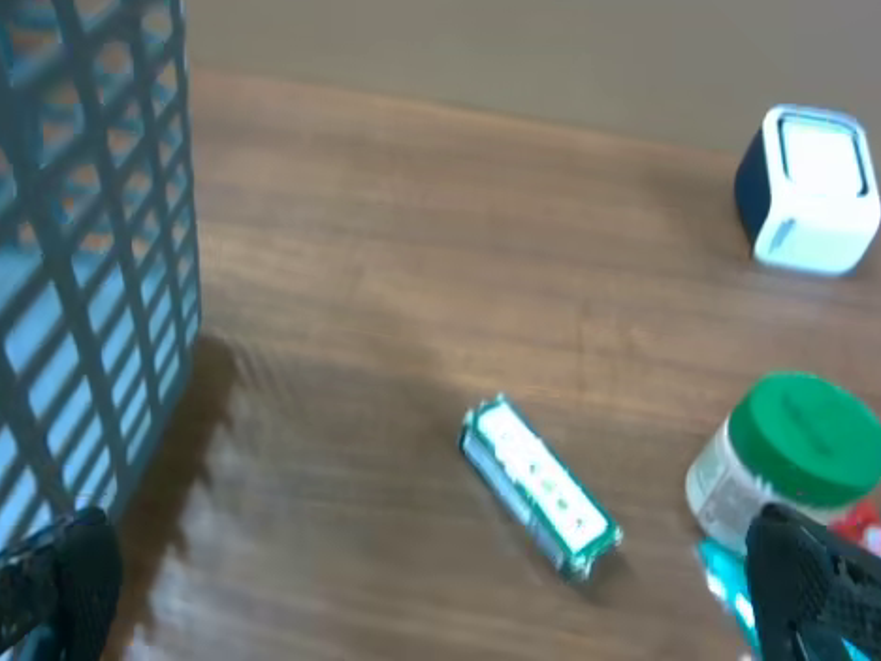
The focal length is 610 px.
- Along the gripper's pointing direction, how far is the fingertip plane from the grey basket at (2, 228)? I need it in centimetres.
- 7.6 centimetres in the pointing direction.
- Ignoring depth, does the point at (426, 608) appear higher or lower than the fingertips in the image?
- In the image, the point at (426, 608) appears lower than the fingertips.
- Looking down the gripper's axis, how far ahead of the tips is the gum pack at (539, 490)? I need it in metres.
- 0.172 metres in the pointing direction.
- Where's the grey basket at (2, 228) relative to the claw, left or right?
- Left, as far as I can tell.
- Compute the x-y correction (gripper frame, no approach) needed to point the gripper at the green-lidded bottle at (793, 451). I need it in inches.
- Move the gripper 6.3 inches right and 4.0 inches down.
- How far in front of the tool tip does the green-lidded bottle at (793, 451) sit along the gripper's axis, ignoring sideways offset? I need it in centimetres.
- Approx. 15.1 centimetres.
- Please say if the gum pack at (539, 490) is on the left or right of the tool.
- Pretty sure it's right.
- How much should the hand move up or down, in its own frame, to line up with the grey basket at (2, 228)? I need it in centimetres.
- The TCP, moving up or down in gripper coordinates to center on the grey basket at (2, 228), needs to go 2.6 centimetres up.
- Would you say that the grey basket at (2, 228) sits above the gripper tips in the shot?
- Yes.
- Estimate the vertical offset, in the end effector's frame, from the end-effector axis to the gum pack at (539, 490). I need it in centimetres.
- In gripper coordinates, the vertical correction needed to align with the gum pack at (539, 490) is 14.2 centimetres down.
